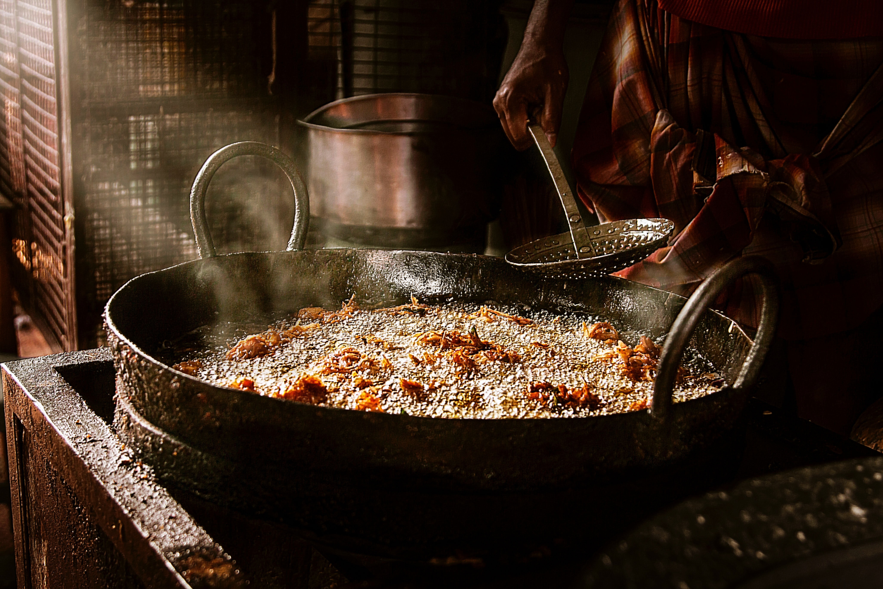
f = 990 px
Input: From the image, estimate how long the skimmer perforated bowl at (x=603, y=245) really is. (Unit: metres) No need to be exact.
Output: 0.22
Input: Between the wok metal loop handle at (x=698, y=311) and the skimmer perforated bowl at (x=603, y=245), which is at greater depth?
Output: skimmer perforated bowl
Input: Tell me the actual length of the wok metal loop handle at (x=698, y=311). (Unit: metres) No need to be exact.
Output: 0.17
